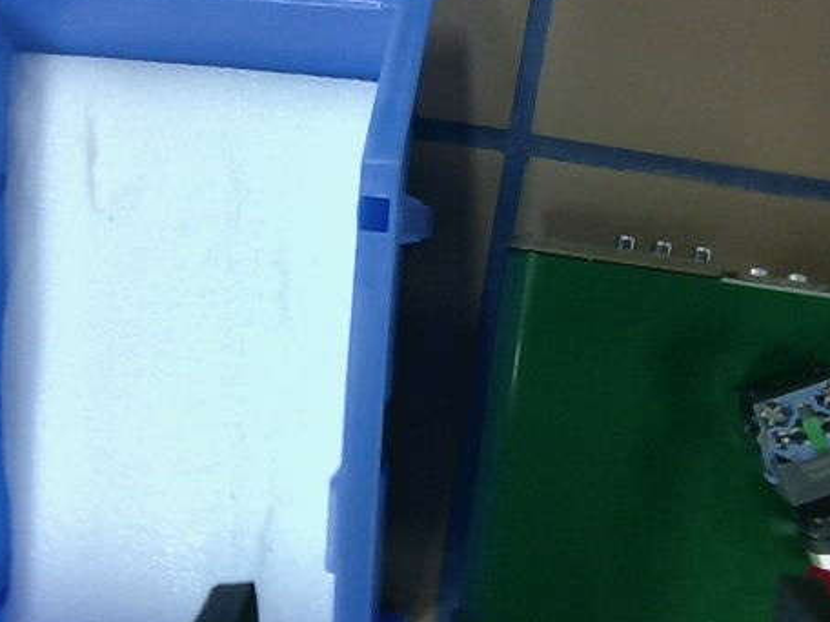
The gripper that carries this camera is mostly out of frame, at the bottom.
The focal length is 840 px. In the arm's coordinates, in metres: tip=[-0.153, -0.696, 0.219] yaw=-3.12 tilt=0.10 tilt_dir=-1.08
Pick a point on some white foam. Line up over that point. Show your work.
White foam: at (181, 197)
Where the gripper would land: (499, 435)
Gap right in the picture ≈ -0.134 m
Gap up in the picture ≈ 0.097 m
Picture right, in the arm's axes = (cos(yaw), sin(yaw)) = (cos(-3.12), sin(-3.12)) = (-1.000, -0.022)
Picture up, in the arm's axes = (-sin(yaw), cos(yaw)) = (0.022, -1.000)
Move = gap right × picture right + gap up × picture up = -0.134 × (-1.000, -0.022) + 0.097 × (0.022, -1.000) = (0.136, -0.094) m
Target = tip + move = (-0.153, -0.696) + (0.136, -0.094) = (-0.017, -0.790) m
Distance to move = √(0.136² + (-0.094)²) = 0.165 m
Lined up before the move (within 0.02 m)? 0.165 ≥ 0.02, so no
